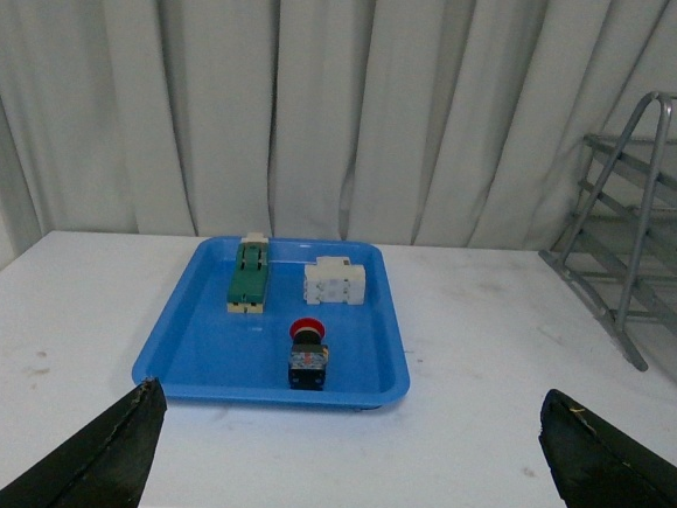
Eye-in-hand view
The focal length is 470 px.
For a two-finger grasp, how wide is the green-topped block (centimetres)? Reply in plain English. -> It's about 4.5 cm across.
How far is the white component located at [335, 282] located from the white table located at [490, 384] (centimetres)? Reply in plain English. -> I'd say 21.4 cm.
Hey, how wide's the white component (centimetres)? Reply in plain English. -> Around 7.6 cm, I'd say.
Please give distance of the button located at [309, 349] from the blue tray located at [210, 345]. Give it in centimetres. Reply in plain English. -> Close to 13.0 cm.
Okay, the white table versus the green-topped block: which one's closer to the camera? Reply in plain English. -> Going with the white table.
I want to know how far the button is from the camera. Give it in centimetres. Reply in plain English. -> The camera is 46.5 cm from the button.
